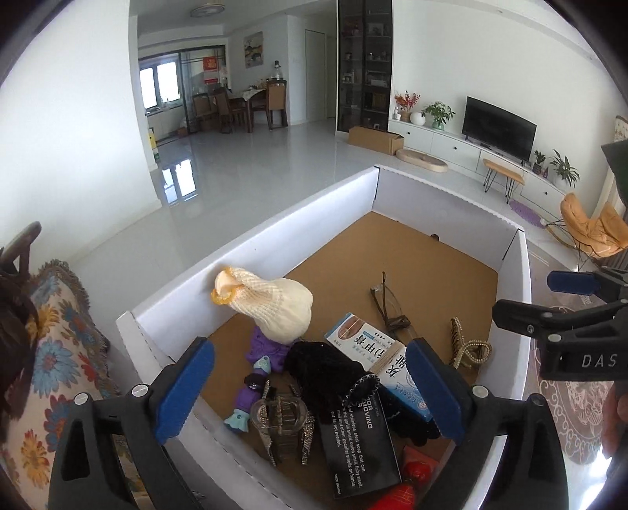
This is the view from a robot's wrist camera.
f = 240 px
The picture puts the spot at pixel (258, 141) at a depth of 3.03 metres.
The picture puts the spot at pixel (275, 142) at a depth of 2.92 metres.
The picture puts the spot at pixel (428, 139) at a depth of 2.27 metres.
The picture puts the spot at pixel (213, 398) at a depth of 0.21 metres.
The picture puts the spot at pixel (223, 195) at a depth of 1.80 metres.
